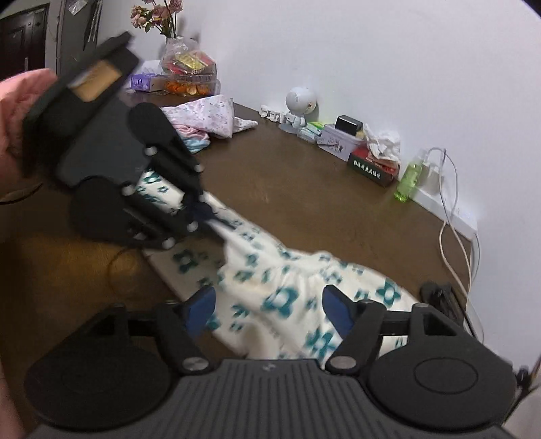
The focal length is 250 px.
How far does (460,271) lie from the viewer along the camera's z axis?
0.351 metres

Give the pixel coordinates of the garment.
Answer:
[271, 270]

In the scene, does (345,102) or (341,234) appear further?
(345,102)

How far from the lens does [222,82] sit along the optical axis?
84.5cm

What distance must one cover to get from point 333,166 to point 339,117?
13.4cm

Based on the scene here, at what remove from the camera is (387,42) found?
1.398ft

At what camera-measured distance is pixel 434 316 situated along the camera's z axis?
0.245 ft

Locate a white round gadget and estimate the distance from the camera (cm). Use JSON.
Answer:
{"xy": [300, 99], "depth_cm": 59.3}

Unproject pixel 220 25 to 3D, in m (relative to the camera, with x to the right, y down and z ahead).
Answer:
(-0.208, -0.795, 0.722)

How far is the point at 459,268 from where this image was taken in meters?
0.357

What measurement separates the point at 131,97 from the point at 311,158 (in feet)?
2.437

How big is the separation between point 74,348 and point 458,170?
0.643m

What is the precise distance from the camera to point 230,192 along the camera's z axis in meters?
0.384

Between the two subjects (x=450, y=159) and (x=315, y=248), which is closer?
(x=315, y=248)

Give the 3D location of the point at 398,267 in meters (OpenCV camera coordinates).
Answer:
(0.179, 0.056, 0.329)

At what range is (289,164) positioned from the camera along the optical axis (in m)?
0.501

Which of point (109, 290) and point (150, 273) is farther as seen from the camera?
point (150, 273)

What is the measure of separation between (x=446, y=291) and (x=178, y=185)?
342 mm

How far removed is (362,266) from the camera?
12.55 inches
